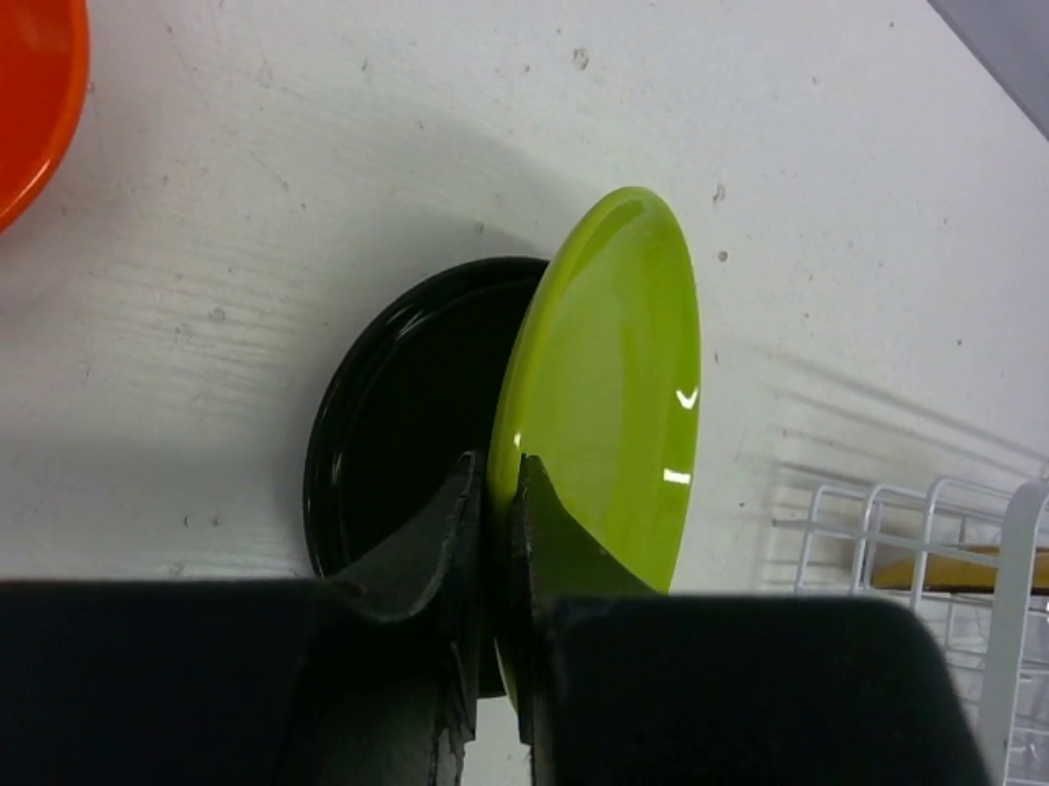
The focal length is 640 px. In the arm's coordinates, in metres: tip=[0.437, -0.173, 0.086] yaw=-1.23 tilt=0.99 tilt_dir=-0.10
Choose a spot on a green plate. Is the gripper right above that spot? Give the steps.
Green plate: at (599, 400)
Spot straight below the gripper: (383, 475)
Offset right in the image ~ 0.048 m
Offset up in the image ~ 0.024 m
Image right, in the arm's axes = (cos(yaw), sin(yaw)) = (cos(-1.23), sin(-1.23)) = (0.334, -0.942)
Image up, in the arm's axes = (-sin(yaw), cos(yaw)) = (0.942, 0.334)
Move = offset right * image right + offset up * image up = 0.048 * (0.334, -0.942) + 0.024 * (0.942, 0.334) = (0.039, -0.037) m
New position = tip + move = (0.437, -0.173) + (0.039, -0.037) = (0.476, -0.210) m
Length of the move = sqrt(0.039**2 + (-0.037)**2) = 0.054 m
Lined up (within 0.02 m)? 0.054 >= 0.02, so no
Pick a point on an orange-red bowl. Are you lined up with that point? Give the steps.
Orange-red bowl: at (41, 110)
Spot straight below the gripper: (383, 475)
Offset right in the image ~ -0.087 m
Offset up in the image ~ 0.077 m
Image right, in the arm's axes = (cos(yaw), sin(yaw)) = (cos(-1.23), sin(-1.23)) = (0.334, -0.942)
Image up, in the arm's axes = (-sin(yaw), cos(yaw)) = (0.942, 0.334)
Move = offset right * image right + offset up * image up = -0.087 * (0.334, -0.942) + 0.077 * (0.942, 0.334) = (0.043, 0.108) m
New position = tip + move = (0.437, -0.173) + (0.043, 0.108) = (0.480, -0.065) m
Length of the move = sqrt(0.043**2 + 0.108**2) = 0.116 m
Lined up (within 0.02 m)? 0.116 >= 0.02, so no
